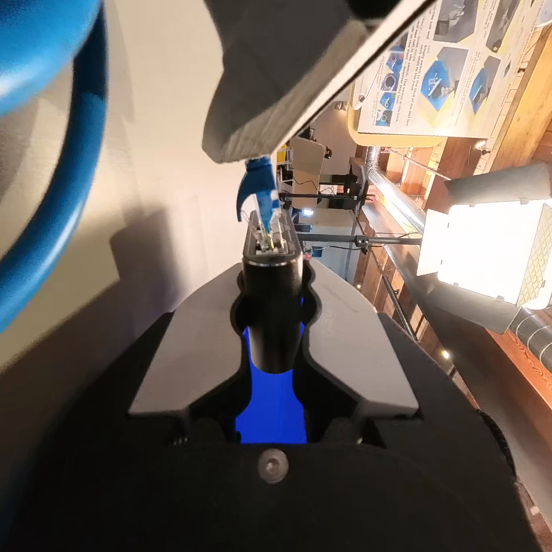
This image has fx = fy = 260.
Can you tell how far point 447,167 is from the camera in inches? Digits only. 163.0
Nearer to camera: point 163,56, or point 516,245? point 163,56
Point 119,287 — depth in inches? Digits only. 3.4
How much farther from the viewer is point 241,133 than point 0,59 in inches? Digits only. 1.3
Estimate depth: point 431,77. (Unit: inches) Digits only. 19.8
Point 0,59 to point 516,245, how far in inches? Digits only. 28.7
